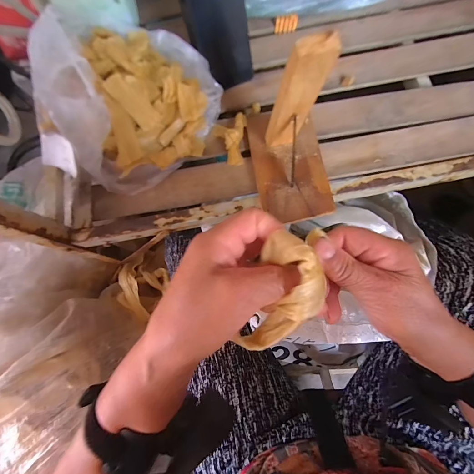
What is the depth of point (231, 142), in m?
0.386
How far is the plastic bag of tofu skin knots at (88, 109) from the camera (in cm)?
38.5
